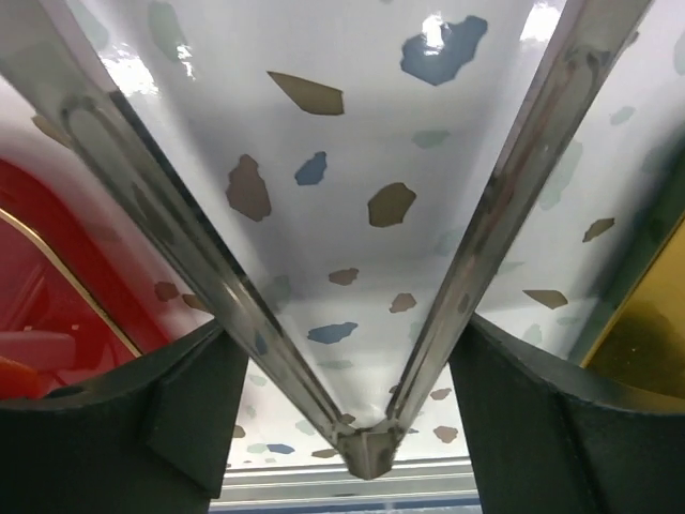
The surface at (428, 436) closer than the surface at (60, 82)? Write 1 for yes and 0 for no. 0
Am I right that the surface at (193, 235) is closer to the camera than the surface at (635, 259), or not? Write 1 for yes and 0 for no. 1
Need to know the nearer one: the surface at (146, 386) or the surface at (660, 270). the surface at (146, 386)
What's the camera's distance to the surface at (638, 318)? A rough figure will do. ~15 centimeters
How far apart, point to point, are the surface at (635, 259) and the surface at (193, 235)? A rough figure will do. ~13 centimeters
